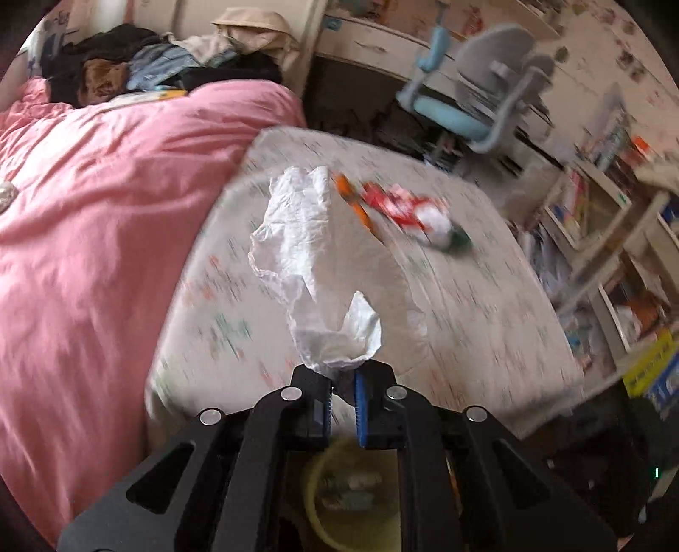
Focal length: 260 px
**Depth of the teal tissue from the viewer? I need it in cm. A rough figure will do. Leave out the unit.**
can't see any teal tissue

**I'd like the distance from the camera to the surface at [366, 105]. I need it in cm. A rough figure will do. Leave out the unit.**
132

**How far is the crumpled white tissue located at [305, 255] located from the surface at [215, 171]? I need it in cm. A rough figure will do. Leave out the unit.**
26

